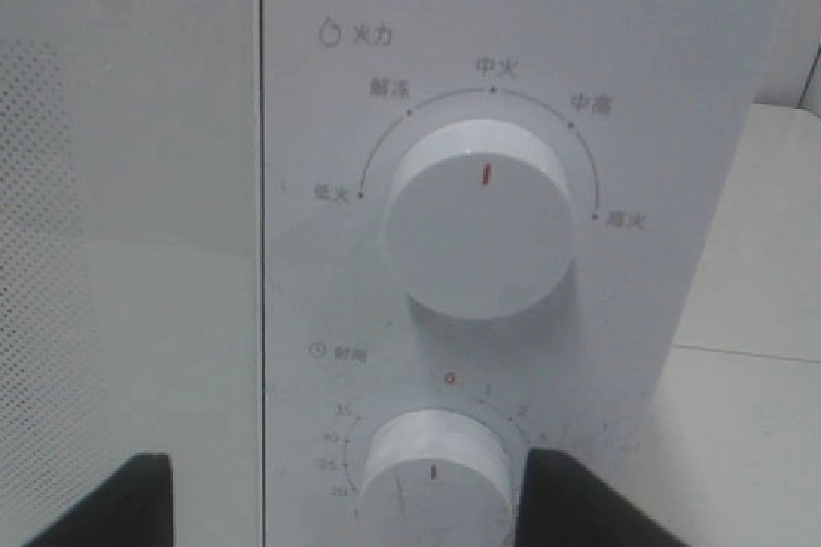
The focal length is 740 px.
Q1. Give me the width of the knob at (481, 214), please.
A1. 0.035 metres.

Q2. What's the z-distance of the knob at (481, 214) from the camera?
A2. 0.143 metres.

